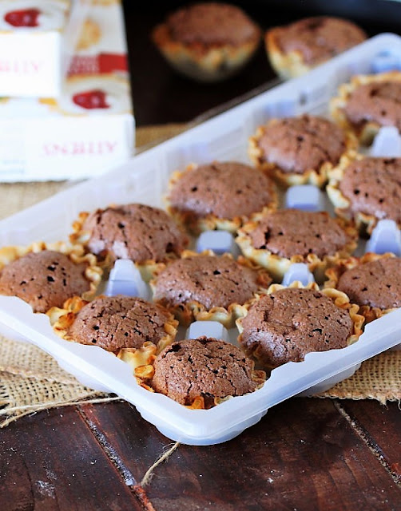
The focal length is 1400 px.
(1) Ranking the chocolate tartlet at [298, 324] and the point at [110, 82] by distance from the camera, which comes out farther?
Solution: The point at [110, 82]
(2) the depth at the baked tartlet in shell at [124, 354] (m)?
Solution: About 0.503 m
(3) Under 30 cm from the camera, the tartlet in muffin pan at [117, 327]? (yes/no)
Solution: No
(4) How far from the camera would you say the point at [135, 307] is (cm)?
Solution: About 52.3 cm
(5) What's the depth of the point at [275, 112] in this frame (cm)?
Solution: About 67.5 cm
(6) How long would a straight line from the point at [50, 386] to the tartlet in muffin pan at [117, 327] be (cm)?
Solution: About 4.0 cm
